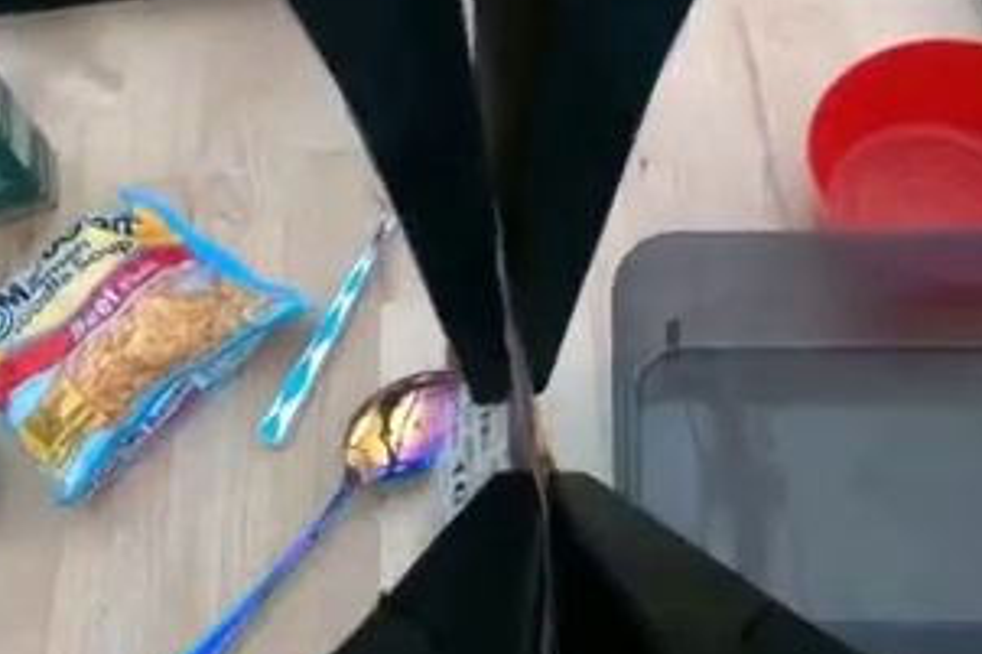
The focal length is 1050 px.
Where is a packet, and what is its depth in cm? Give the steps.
Position in the image: (138, 313)
Endpoints: (7, 420), (216, 249)
Apparent size = √((216 - 7)² + (420 - 249)²) = 270 px
True size ≈ 11.9 cm
Depth = focal length · true size / apparent size = 1050 · 11.9 / 270 = 46.3 cm
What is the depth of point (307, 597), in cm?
42.7
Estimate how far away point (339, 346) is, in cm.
47.6
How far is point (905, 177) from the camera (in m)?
0.469
